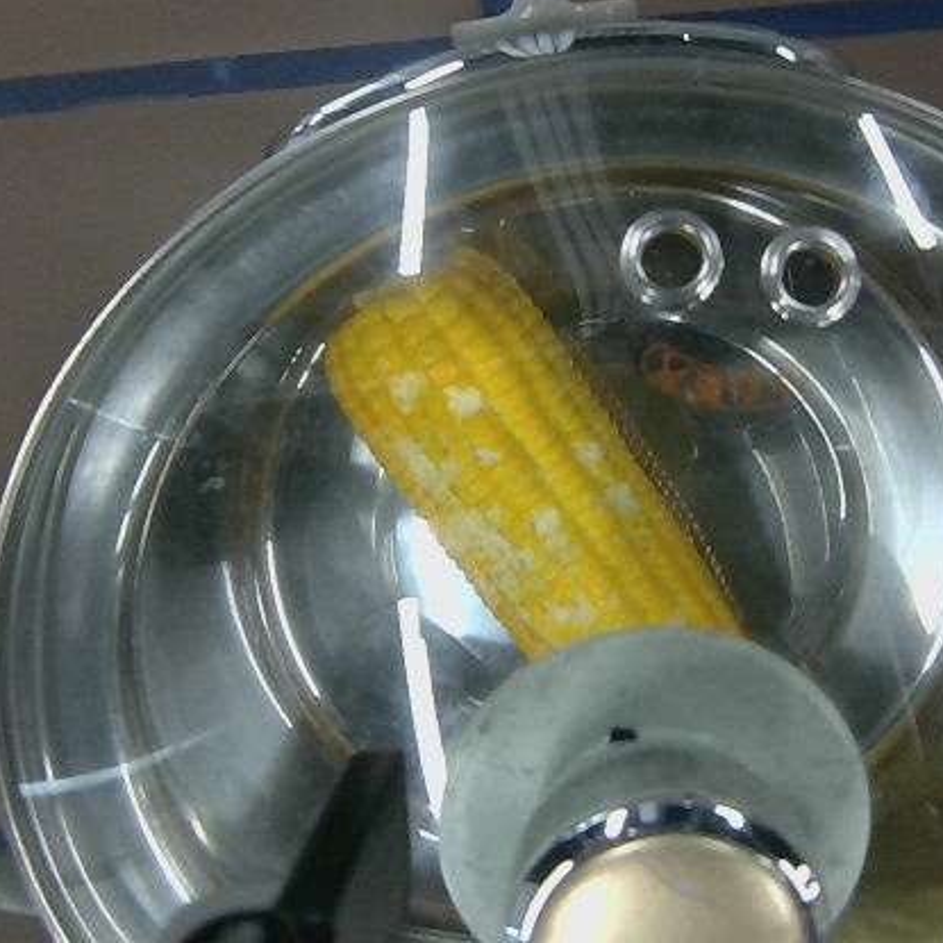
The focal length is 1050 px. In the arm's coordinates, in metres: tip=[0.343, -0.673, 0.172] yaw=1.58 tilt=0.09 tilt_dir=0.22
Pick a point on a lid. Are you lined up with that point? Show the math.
Lid: pixel (655, 323)
Spot straight below the gripper: (691, 785)
Offset right in the picture ≈ 0.002 m
Offset up in the picture ≈ 0.058 m
Picture right, in the arm's axes = (cos(yaw), sin(yaw)) = (cos(1.58), sin(1.58)) = (-0.009, 1.000)
Picture up, in the arm's axes = (-sin(yaw), cos(yaw)) = (-1.000, -0.009)
Move = offset right · picture right + offset up · picture up = 0.002 · (-0.009, 1.000) + 0.058 · (-1.000, -0.009) = (-0.058, 0.001) m
New position = tip + move = (0.343, -0.673) + (-0.058, 0.001) = (0.285, -0.672) m
Distance to move = √((-0.058)² + 0.001²) = 0.058 m
Lined up (within 0.02 m)? 0.058 ≥ 0.02, so no
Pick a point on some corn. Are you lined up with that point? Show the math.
Corn: pixel (453, 376)
Spot straight below the gripper: (691, 785)
Offset right in the picture ≈ -0.044 m
Offset up in the picture ≈ 0.052 m
Picture right, in the arm's axes = (cos(yaw), sin(yaw)) = (cos(1.58), sin(1.58)) = (-0.009, 1.000)
Picture up, in the arm's axes = (-sin(yaw), cos(yaw)) = (-1.000, -0.009)
Move = offset right · picture right + offset up · picture up = -0.044 · (-0.009, 1.000) + 0.052 · (-1.000, -0.009) = (-0.052, -0.044) m
New position = tip + move = (0.343, -0.673) + (-0.052, -0.044) = (0.291, -0.717) m
Distance to move = √((-0.052)² + (-0.044)²) = 0.068 m
Lined up (within 0.02 m)? 0.068 ≥ 0.02, so no
